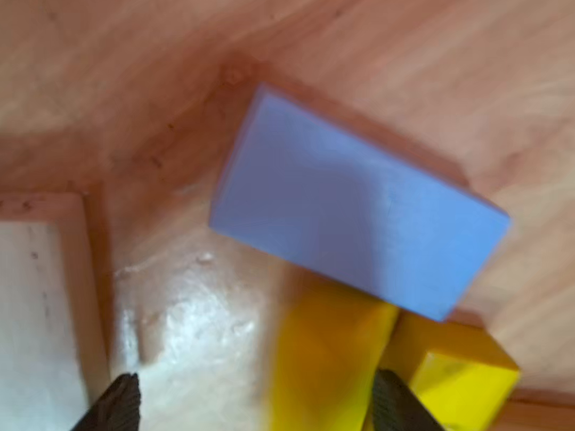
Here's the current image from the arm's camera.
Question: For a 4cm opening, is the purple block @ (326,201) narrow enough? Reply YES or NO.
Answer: YES

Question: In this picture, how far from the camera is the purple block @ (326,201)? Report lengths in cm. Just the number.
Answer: 7.3

